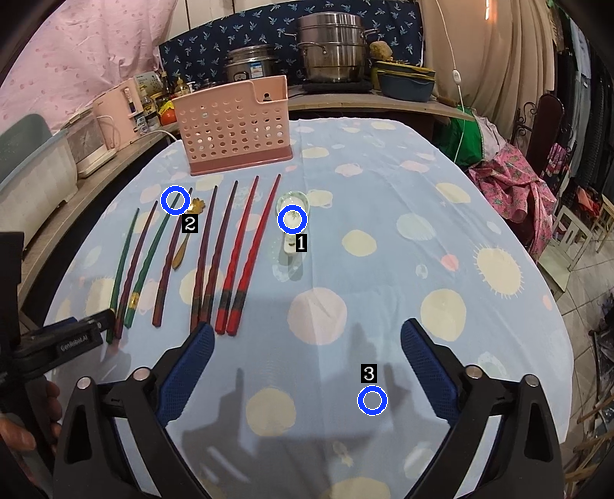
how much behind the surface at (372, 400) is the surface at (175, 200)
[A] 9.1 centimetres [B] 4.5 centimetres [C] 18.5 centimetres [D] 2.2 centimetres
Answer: [C]
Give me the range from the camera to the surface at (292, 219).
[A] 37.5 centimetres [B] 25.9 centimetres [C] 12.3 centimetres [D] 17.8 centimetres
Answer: [B]
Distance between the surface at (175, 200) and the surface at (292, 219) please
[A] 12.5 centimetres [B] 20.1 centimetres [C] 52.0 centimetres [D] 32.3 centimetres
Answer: [B]
